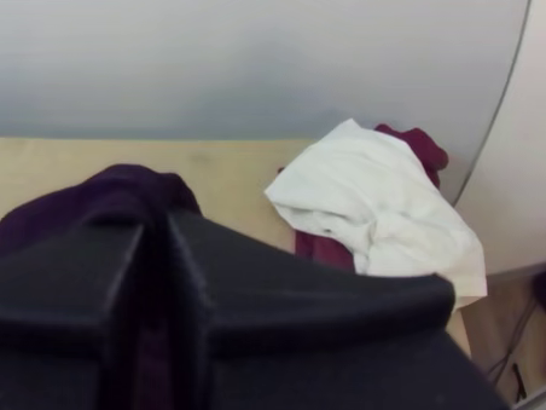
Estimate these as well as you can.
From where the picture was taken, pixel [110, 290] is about 0.048 metres away.
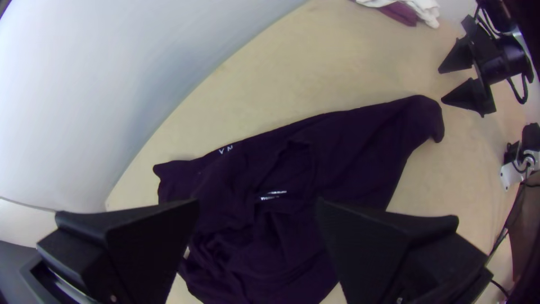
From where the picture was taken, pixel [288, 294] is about 0.252 metres away.
